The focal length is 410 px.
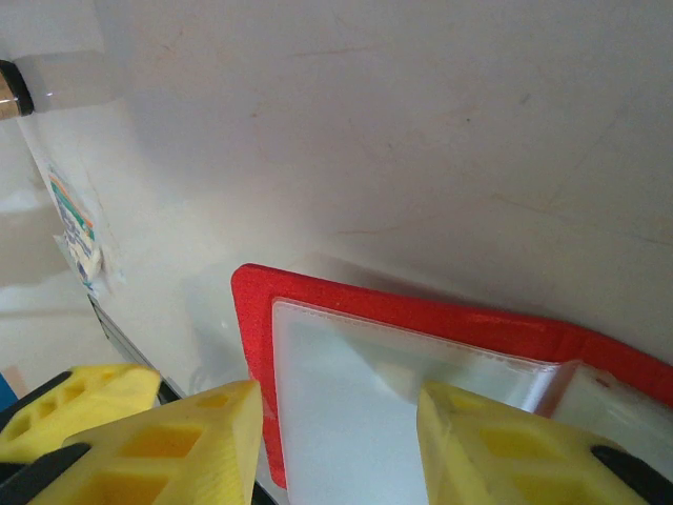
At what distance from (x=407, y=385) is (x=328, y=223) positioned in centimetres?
5.1

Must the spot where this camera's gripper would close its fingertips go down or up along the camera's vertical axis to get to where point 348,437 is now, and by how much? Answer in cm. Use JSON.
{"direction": "down", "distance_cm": 1.8}

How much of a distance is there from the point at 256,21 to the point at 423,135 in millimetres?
58

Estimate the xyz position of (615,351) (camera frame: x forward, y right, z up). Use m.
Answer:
(0.075, 0.052, -0.018)

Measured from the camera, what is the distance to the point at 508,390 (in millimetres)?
86

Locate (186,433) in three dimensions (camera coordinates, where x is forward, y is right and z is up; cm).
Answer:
(7.3, -2.6, -3.2)

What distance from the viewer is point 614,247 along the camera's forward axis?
0.228ft

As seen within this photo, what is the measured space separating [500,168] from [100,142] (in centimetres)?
25.1

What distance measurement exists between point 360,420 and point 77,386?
0.459 ft

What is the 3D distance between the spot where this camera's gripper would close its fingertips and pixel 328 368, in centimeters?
1.0

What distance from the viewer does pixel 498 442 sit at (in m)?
0.073

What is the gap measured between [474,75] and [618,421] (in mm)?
70

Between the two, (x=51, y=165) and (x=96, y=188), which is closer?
(x=96, y=188)

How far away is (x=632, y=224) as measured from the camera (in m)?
0.066

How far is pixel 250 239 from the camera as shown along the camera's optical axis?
0.162 meters

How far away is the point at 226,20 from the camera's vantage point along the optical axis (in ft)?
0.387

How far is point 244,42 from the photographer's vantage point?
0.381 ft

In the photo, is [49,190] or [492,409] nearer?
[492,409]

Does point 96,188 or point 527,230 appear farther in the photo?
point 96,188

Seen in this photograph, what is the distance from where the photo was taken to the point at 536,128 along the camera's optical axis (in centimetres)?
7.1

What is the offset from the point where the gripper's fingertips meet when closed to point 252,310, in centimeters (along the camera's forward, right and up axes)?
(0.7, -2.1, 1.9)

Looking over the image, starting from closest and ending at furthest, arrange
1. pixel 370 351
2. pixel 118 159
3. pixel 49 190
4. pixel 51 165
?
pixel 370 351
pixel 118 159
pixel 51 165
pixel 49 190

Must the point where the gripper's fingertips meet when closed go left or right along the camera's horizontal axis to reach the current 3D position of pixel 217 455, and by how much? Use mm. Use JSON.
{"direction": "left", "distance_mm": 20}

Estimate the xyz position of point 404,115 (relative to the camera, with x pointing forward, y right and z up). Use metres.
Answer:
(0.089, 0.015, 0.029)

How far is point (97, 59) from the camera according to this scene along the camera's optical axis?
0.199m

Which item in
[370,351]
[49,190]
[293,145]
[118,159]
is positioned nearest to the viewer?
[370,351]

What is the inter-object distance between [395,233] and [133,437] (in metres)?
0.071
